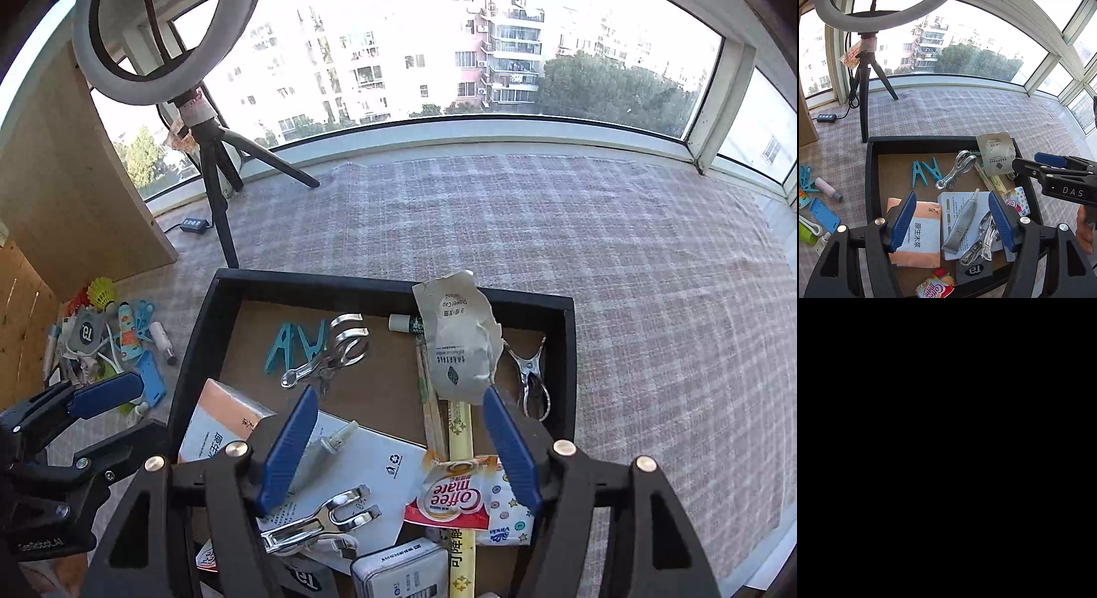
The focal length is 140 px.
Measure how far the spot at column 895, row 160 and the grey tube located at column 963, row 222 are from each other. I need it in centimetres.
17.7 centimeters

Estimate the distance from the camera to the spot at column 1018, row 229. I need it in centimetres.
6.4 centimeters

What's the distance from my viewpoint to the black tray located at column 869, row 174? I need it in centimetres.
20.3 centimeters

